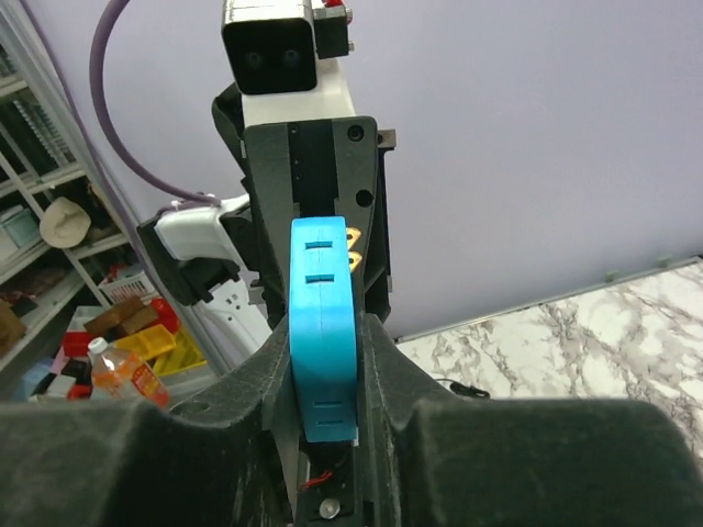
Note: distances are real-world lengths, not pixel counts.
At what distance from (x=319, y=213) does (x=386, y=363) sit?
119mm

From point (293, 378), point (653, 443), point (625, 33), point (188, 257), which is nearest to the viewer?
point (653, 443)

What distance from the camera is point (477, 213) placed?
0.793 meters

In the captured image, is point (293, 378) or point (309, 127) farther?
point (309, 127)

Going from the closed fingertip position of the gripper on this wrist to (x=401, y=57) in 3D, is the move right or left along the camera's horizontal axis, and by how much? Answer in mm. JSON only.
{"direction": "right", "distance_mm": 78}

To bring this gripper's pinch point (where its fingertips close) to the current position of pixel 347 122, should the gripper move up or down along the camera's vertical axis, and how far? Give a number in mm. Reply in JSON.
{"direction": "up", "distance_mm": 88}

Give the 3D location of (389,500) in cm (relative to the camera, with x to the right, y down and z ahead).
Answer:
(0.5, 3.1, 5.7)

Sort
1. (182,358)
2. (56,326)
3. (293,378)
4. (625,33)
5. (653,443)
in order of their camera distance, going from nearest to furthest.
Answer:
1. (653,443)
2. (293,378)
3. (625,33)
4. (182,358)
5. (56,326)

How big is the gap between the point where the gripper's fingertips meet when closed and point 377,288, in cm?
8.5

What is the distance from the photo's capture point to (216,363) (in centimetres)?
91.7

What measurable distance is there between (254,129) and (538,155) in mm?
665

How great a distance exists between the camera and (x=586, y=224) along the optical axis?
2.647 feet

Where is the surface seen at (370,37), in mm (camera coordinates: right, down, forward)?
(24, -349, 652)

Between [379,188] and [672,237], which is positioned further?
[672,237]

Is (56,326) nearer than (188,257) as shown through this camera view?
No

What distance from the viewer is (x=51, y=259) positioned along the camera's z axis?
8.140 ft

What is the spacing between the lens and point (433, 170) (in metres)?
0.754

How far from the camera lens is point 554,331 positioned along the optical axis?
75.6 centimetres

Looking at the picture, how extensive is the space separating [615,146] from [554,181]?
0.114 m

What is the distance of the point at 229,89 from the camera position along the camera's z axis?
0.274 meters

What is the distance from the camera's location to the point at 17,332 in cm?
206.4

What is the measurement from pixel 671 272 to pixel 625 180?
0.193 metres

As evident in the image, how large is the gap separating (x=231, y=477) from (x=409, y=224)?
764 mm

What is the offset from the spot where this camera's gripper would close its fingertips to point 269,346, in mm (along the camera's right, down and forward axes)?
(-16, 1, -40)

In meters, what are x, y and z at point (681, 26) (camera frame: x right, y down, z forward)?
(0.501, -0.368, 0.654)

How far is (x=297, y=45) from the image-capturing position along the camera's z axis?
0.202 m

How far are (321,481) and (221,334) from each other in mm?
400
